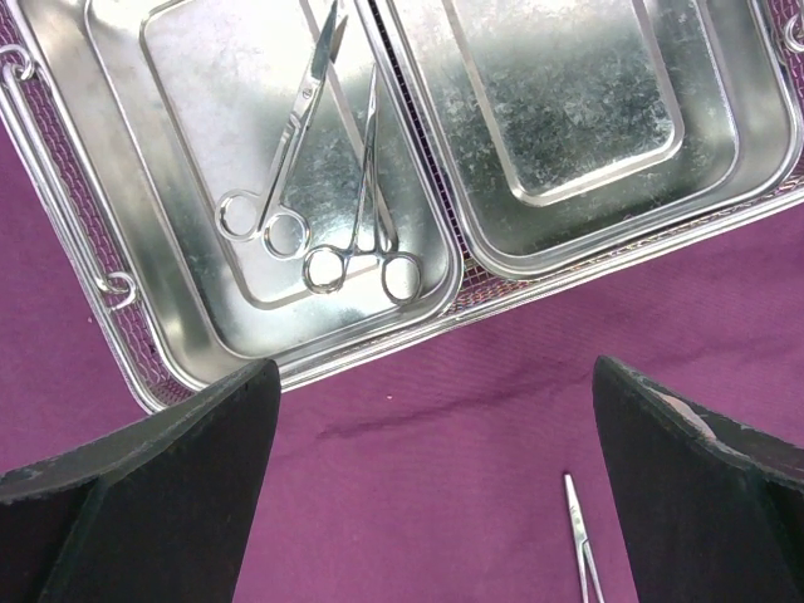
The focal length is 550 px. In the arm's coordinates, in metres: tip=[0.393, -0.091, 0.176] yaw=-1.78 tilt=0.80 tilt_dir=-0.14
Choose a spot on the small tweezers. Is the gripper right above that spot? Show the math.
Small tweezers: pixel (586, 559)
Spot straight below the gripper: (452, 327)
Error right in the image ~ 0.075 m
Error up in the image ~ -0.149 m
Image right, in the arm's axes = (cos(yaw), sin(yaw)) = (cos(-1.78), sin(-1.78)) = (-0.208, -0.978)
Image up, in the arm's axes = (-sin(yaw), cos(yaw)) = (0.978, -0.208)
Move = error right * image right + error up * image up = 0.075 * (-0.208, -0.978) + (-0.149) * (0.978, -0.208) = (-0.161, -0.042) m
New position = tip + move = (0.393, -0.091) + (-0.161, -0.042) = (0.232, -0.133) m
Distance to move = sqrt((-0.161)**2 + (-0.042)**2) = 0.166 m
Lined up (within 0.02 m)? 0.166 >= 0.02, so no
